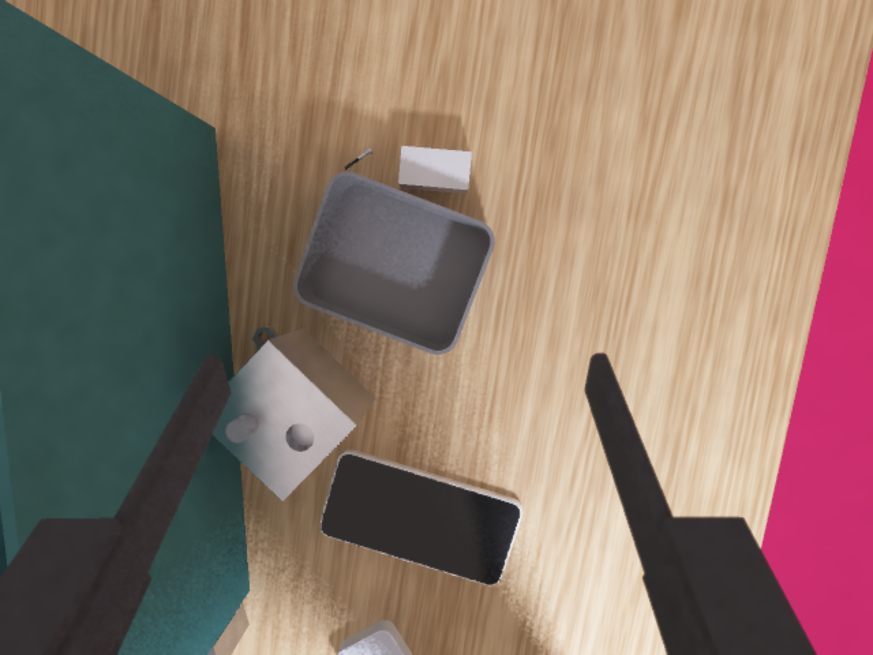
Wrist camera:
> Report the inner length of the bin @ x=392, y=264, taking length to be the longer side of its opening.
0.118 m
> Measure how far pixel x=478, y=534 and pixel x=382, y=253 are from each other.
0.233 m
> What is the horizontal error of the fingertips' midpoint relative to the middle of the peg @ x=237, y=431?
0.141 m
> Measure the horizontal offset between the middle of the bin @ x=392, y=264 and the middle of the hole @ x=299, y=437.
0.126 m
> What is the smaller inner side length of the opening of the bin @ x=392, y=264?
0.093 m
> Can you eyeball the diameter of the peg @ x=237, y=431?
0.014 m
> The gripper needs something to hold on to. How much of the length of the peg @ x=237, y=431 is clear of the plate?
0.018 m
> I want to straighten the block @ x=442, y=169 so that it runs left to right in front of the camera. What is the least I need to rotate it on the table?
5 degrees
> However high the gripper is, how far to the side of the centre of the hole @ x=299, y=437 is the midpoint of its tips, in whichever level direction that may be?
0.118 m
